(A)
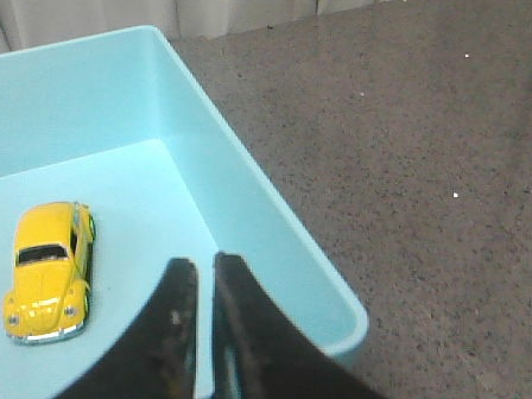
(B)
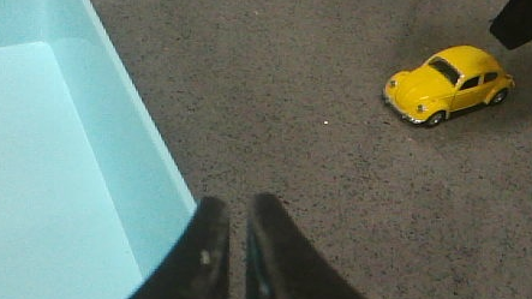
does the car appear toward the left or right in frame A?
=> Left
